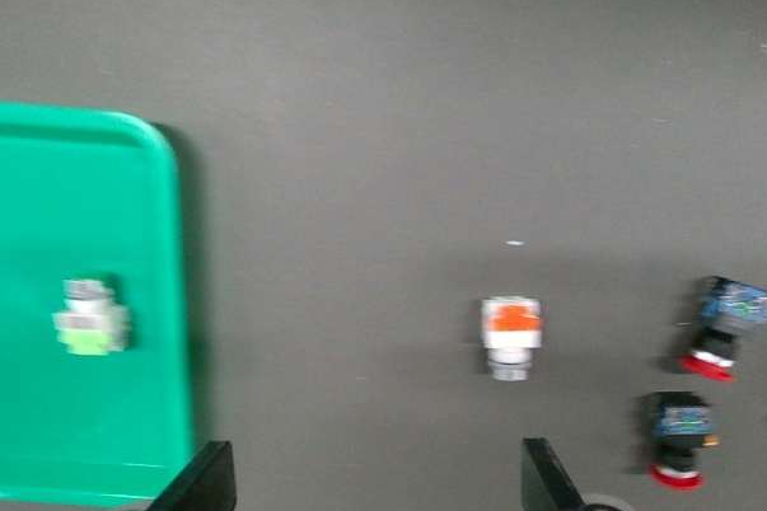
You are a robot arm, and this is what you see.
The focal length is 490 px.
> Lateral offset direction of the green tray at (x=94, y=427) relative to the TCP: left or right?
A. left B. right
A.
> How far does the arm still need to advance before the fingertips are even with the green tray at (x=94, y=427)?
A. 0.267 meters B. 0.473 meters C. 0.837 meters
A.
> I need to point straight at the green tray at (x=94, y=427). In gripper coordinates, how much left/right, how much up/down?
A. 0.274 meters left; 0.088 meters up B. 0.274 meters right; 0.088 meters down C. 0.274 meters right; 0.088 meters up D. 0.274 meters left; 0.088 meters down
D.
